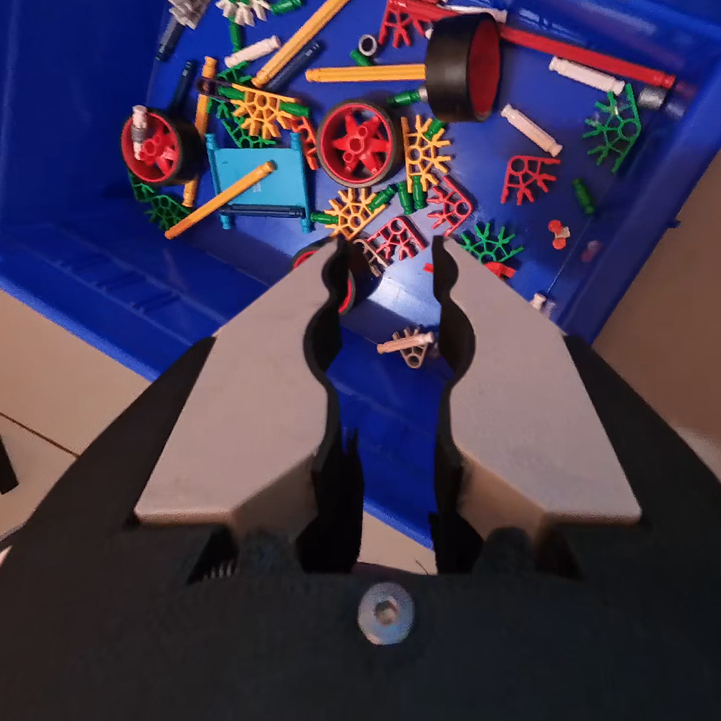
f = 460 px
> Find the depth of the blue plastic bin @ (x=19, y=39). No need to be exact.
199 millimetres
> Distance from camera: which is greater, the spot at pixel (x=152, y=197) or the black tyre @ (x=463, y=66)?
the spot at pixel (x=152, y=197)
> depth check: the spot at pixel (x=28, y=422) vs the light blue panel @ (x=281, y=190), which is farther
the spot at pixel (x=28, y=422)
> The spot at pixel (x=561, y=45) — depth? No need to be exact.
176 millimetres
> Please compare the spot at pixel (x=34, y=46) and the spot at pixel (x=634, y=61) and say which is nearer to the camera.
the spot at pixel (x=634, y=61)
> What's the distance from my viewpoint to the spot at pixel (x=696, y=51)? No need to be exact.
144 millimetres
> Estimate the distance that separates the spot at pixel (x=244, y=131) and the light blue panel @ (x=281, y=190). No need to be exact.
39 millimetres
